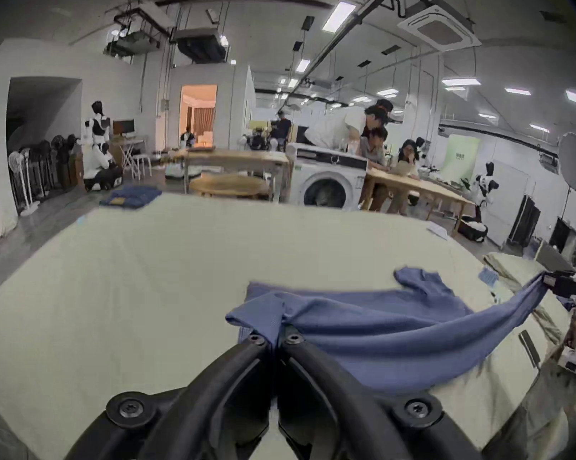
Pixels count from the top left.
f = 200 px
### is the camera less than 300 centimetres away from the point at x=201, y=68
No

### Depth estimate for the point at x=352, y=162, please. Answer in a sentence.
The range from the camera to the point at x=352, y=162 is 147 centimetres.

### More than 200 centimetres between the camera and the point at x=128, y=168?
Yes

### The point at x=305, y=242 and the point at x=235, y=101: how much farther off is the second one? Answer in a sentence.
The additional distance from the camera to the point at x=235, y=101, beyond the point at x=305, y=242, is 441 centimetres.

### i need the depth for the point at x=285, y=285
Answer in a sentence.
The z-distance from the camera to the point at x=285, y=285 is 47 centimetres.

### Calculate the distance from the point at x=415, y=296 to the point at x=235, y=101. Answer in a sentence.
As the crow flies, the point at x=415, y=296 to the point at x=235, y=101 is 638 centimetres.

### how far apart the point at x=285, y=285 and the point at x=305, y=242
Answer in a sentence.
The segment joining the point at x=285, y=285 and the point at x=305, y=242 has a length of 25 centimetres.

